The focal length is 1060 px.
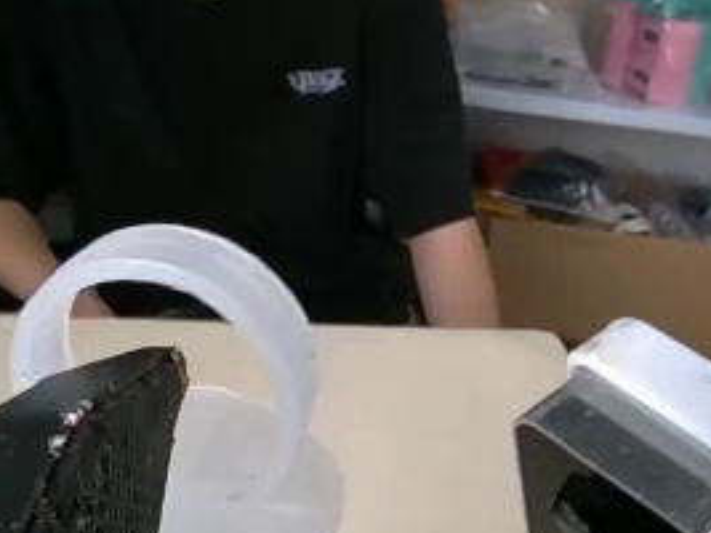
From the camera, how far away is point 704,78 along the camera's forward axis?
1.670 meters

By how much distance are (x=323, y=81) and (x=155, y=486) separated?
0.909 meters

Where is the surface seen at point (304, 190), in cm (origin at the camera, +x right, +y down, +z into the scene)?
(-4.9, -7.3, 103.8)

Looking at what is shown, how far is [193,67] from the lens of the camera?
0.958 m

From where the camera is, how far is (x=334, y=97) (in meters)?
0.999

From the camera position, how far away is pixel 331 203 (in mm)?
1065

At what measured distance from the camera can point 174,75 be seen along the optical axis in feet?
3.151

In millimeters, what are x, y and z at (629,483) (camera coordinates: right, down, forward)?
(42, 33, 159)

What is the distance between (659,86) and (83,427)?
1686mm

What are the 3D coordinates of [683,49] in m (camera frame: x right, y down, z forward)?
(0.511, -0.339, 1.643)

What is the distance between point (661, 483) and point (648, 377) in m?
0.019

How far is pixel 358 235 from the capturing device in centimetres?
113.0

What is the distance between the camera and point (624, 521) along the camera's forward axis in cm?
16.3

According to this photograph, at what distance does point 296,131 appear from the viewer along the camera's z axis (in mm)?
1004

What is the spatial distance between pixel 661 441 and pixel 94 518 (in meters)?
0.109

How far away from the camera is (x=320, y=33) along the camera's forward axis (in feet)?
3.166
